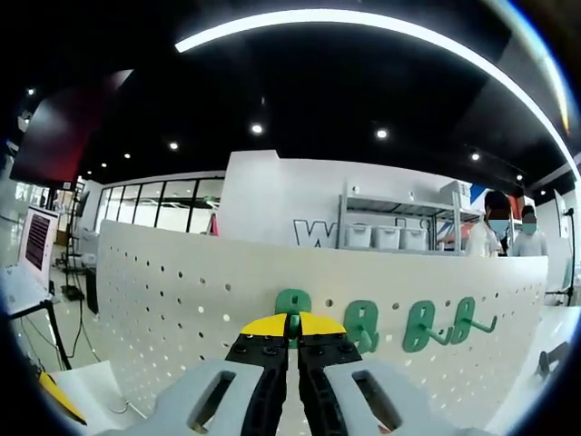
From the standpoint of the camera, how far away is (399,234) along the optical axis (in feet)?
6.199

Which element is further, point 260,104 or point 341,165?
point 341,165

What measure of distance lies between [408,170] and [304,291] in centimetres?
314.9

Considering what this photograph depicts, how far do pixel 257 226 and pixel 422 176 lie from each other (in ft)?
8.721

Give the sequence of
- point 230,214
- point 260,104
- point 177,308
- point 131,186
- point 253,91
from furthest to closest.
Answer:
point 131,186 → point 230,214 → point 260,104 → point 253,91 → point 177,308

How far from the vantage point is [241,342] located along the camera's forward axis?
6.9 centimetres

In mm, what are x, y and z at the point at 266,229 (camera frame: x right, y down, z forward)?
(-361, 60, 2555)

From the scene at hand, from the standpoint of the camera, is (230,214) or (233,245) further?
(230,214)

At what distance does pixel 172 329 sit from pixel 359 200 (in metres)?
2.107

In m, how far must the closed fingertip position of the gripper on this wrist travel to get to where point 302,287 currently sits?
0.013

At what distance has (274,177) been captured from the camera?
8.664ft

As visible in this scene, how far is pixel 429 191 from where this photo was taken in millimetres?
2431

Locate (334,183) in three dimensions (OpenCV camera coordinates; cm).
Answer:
(58.1, -58.1, 264.3)

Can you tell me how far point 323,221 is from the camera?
257.8cm

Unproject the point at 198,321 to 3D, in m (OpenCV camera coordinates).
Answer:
(-0.083, 0.084, 0.138)

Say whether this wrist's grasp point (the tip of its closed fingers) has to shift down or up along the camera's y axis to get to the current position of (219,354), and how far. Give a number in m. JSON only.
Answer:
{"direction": "down", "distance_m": 0.057}

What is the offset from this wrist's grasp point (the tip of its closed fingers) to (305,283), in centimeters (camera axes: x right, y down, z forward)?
(-0.3, -1.4, 0.3)

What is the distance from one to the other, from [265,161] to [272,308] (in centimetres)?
276.7

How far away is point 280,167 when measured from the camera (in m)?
2.769

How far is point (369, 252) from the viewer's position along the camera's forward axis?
12.7 centimetres

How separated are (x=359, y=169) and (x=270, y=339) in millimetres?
2878

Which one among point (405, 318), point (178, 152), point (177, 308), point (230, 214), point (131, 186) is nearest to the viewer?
point (405, 318)

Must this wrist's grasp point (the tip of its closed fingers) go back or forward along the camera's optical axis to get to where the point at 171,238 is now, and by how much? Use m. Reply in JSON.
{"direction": "forward", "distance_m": 0.027}

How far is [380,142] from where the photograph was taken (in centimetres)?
240.9

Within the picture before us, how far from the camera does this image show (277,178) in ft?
8.759

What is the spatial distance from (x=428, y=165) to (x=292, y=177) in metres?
2.251

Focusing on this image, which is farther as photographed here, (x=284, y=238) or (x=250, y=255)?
(x=284, y=238)
